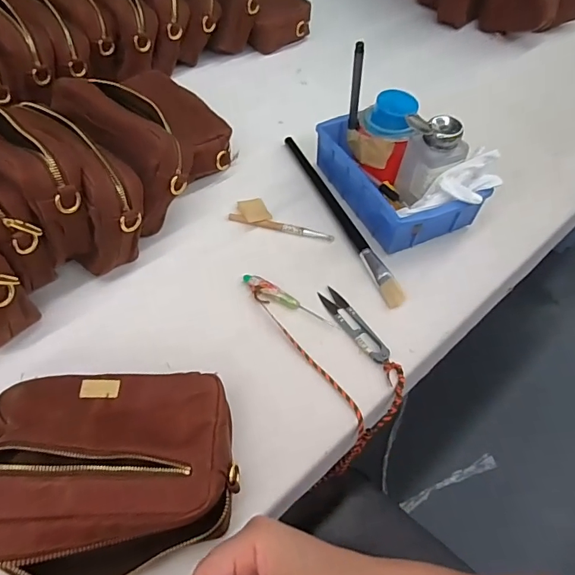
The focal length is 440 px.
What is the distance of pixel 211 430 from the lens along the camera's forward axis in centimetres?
33.9

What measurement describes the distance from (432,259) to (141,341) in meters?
0.364

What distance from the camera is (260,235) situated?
53.7 cm

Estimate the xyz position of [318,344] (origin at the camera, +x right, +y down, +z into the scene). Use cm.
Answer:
(3.1, 5.8, 45.2)

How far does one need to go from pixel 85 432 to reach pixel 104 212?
211 millimetres

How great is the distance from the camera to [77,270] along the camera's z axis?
48.6 cm

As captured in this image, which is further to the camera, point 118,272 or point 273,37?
point 273,37

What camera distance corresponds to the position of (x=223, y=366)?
1.430ft

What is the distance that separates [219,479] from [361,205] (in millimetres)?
357

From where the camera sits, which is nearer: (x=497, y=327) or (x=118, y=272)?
(x=118, y=272)

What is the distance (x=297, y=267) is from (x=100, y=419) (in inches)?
10.42

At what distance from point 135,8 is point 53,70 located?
0.557ft

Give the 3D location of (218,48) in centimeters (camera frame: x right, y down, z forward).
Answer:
(-11.8, -41.2, 76.7)

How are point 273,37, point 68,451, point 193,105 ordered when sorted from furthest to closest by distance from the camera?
point 273,37, point 193,105, point 68,451

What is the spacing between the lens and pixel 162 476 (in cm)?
30.4

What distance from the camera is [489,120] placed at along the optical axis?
0.720 meters

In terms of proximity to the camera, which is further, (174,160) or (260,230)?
(260,230)

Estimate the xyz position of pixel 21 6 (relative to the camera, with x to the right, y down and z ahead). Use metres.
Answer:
(-0.348, -0.367, 0.580)

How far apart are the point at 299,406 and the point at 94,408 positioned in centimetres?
17.9

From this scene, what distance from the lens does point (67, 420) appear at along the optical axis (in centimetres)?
32.0

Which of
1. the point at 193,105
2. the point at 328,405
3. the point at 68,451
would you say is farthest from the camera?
the point at 193,105

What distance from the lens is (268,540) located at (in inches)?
10.62

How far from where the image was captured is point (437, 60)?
0.791 meters
